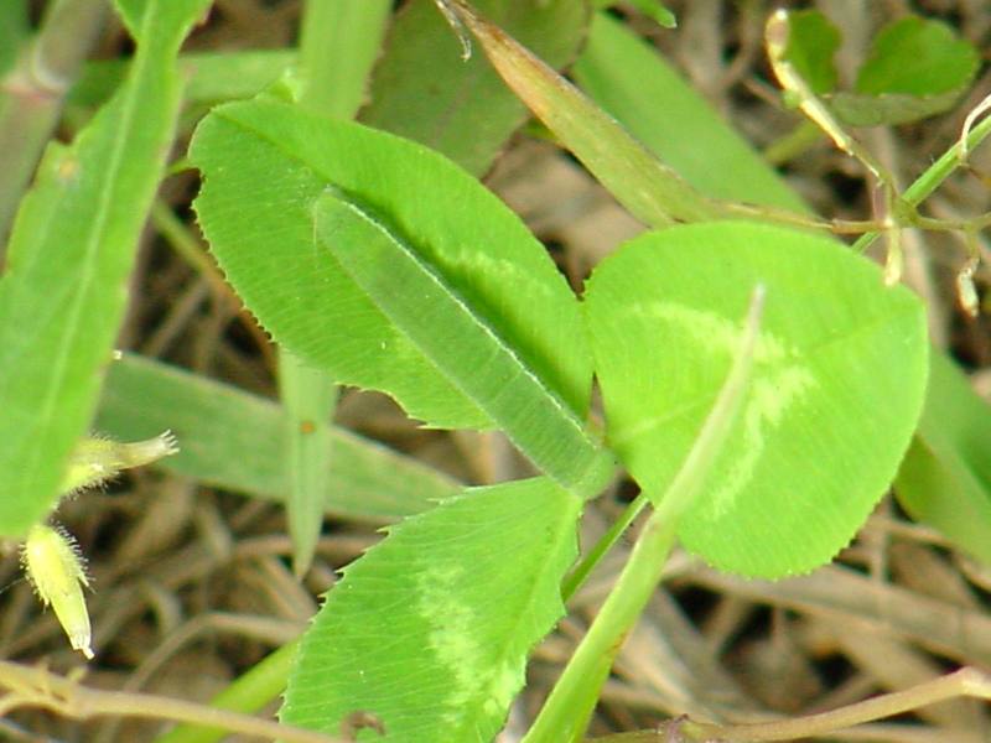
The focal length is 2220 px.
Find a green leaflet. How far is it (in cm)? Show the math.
Position in the image: (421, 212)
Edges: (195, 141), (589, 386)
Size in pixels = √((589 - 195)² + (386 - 141)²) = 464 px
Actual size ≈ 2.3 cm
Distance from the camera = focal length · actual size / size in pixels = 2220 · 2.3 / 464 = 11.0 cm
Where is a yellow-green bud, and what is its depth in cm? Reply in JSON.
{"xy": [60, 580], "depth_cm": 11.5}
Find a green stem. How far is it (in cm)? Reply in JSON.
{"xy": [601, 547], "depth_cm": 11.4}
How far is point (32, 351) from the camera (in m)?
0.095
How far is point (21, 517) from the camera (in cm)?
9.1
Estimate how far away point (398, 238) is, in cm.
11.0
